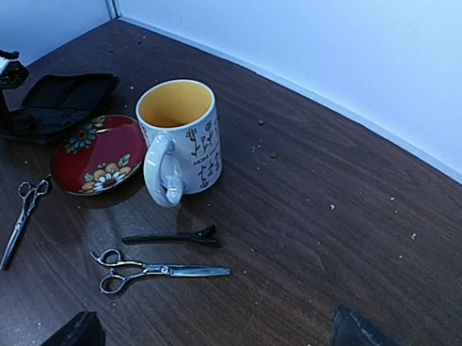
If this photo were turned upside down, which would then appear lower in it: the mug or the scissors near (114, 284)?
the mug
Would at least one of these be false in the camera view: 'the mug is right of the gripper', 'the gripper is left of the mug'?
yes
